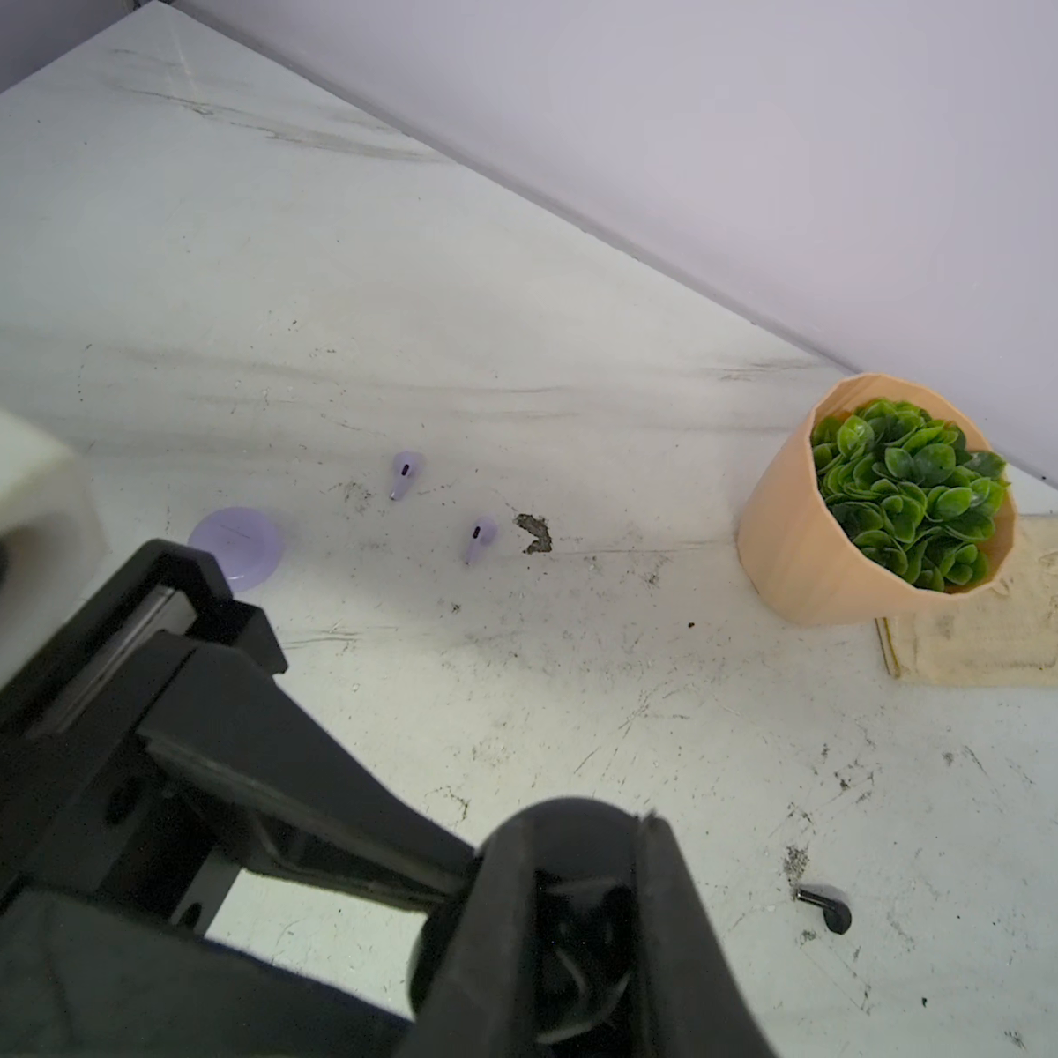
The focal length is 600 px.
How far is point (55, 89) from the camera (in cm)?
48.1
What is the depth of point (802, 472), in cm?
33.8
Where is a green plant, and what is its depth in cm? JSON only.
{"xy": [815, 551], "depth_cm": 34.1}
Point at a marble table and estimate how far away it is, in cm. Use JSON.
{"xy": [658, 643], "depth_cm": 40.4}
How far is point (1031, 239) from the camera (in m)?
0.424
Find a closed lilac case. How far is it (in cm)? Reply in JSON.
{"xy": [238, 547], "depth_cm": 35.4}
